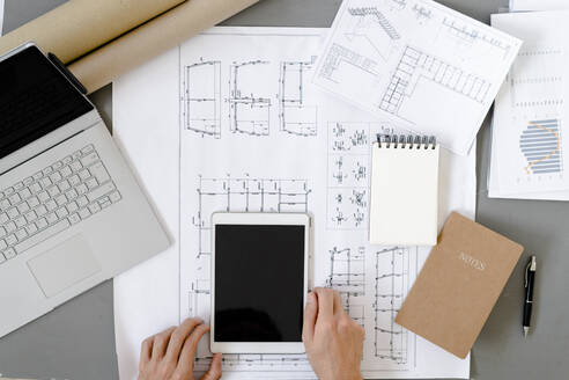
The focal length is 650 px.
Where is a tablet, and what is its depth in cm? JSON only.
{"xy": [258, 282], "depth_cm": 109.6}
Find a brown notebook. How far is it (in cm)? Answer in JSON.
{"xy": [459, 285], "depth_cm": 110.3}
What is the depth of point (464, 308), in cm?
110.1
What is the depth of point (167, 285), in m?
1.108
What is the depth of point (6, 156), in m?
1.039
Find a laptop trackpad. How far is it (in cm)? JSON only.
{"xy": [64, 265], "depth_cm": 107.8}
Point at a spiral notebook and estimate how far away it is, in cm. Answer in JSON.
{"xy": [404, 190], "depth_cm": 109.0}
